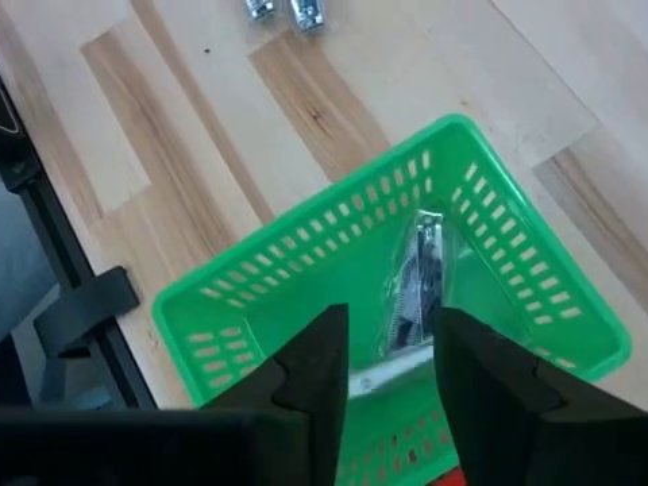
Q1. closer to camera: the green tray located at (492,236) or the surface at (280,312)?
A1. green tray located at (492,236)

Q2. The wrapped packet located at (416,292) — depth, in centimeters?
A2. 21.1

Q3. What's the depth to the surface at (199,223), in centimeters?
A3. 25.1

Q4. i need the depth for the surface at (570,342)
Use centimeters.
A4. 16.7

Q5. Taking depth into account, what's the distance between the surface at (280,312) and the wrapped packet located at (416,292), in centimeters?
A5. 7.1

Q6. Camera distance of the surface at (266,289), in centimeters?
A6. 22.1

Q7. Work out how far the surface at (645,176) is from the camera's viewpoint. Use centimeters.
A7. 20.8

